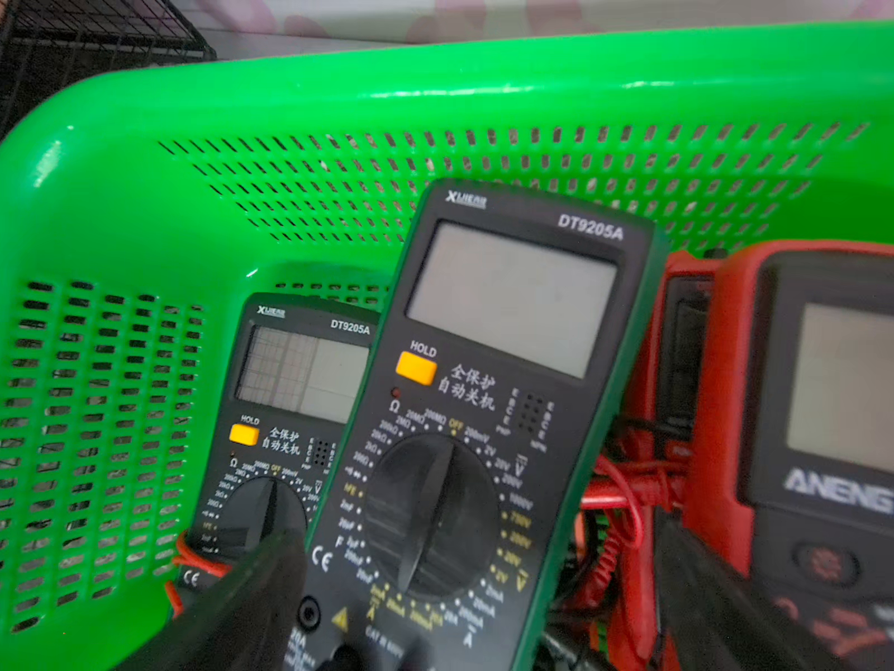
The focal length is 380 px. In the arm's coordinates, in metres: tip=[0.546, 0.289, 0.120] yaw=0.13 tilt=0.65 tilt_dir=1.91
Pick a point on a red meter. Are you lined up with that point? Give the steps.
Red meter: at (876, 407)
Spot straight below the gripper: (487, 533)
Offset right in the image ≈ 0.093 m
Offset up in the image ≈ 0.034 m
Image right, in the arm's axes = (cos(yaw), sin(yaw)) = (cos(0.13), sin(0.13)) = (0.992, 0.130)
Image up, in the arm's axes = (-sin(yaw), cos(yaw)) = (-0.130, 0.992)
Move = offset right · image right + offset up · image up = 0.093 · (0.992, 0.130) + 0.034 · (-0.130, 0.992) = (0.088, 0.046) m
Goal = tip + move = (0.546, 0.289) + (0.088, 0.046) = (0.634, 0.335) m
Length of the move = √(0.088² + 0.046²) = 0.099 m
Lined up (within 0.02 m)? 0.099 ≥ 0.02, so no
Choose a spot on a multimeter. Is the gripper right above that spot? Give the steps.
Multimeter: at (486, 407)
Spot straight below the gripper: (487, 533)
Offset right in the image ≈ -0.001 m
Offset up in the image ≈ 0.033 m
Image right, in the arm's axes = (cos(yaw), sin(yaw)) = (cos(0.13), sin(0.13)) = (0.992, 0.130)
Image up, in the arm's axes = (-sin(yaw), cos(yaw)) = (-0.130, 0.992)
Move = offset right · image right + offset up · image up = -0.001 · (0.992, 0.130) + 0.033 · (-0.130, 0.992) = (-0.005, 0.033) m
Goal = tip + move = (0.546, 0.289) + (-0.005, 0.033) = (0.541, 0.322) m
Length of the move = √((-0.005)² + 0.033²) = 0.033 m
Lined up (within 0.02 m)? 0.033 ≥ 0.02, so no
